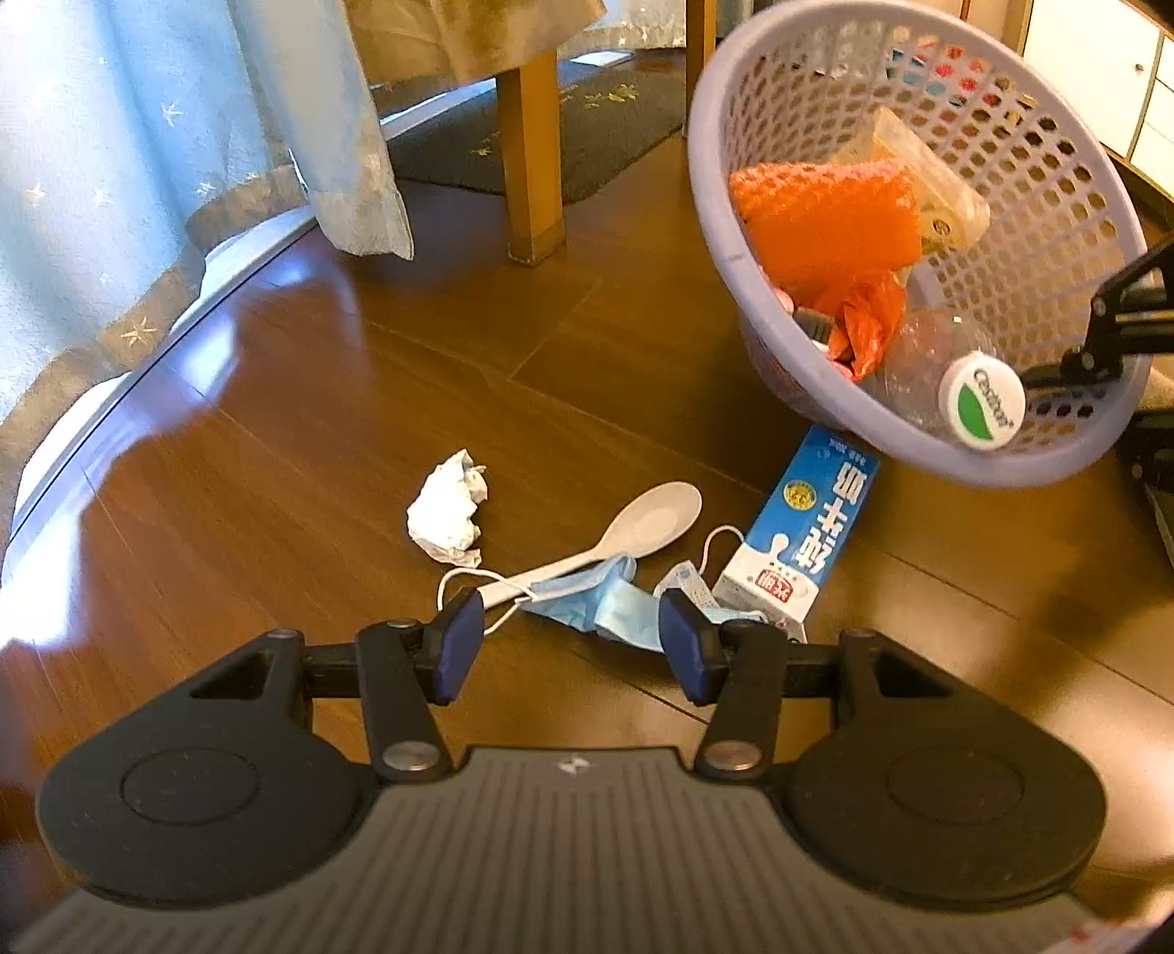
Q: The balled tissue at x=446, y=507 stays where it is. Does the blue milk carton at x=804, y=547 need to be moved left or right to reach it? Format: JSON
A: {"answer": "left"}
Q: In the photo, is the white plastic spoon at x=624, y=533 further right or further left than the balled tissue at x=446, y=507? Format: JSON
A: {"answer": "right"}
Q: Moving the crumpled blue face mask at x=599, y=599 toward the blue milk carton at x=804, y=547: is that a move to the left or to the right in this view? Format: JSON
A: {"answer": "right"}
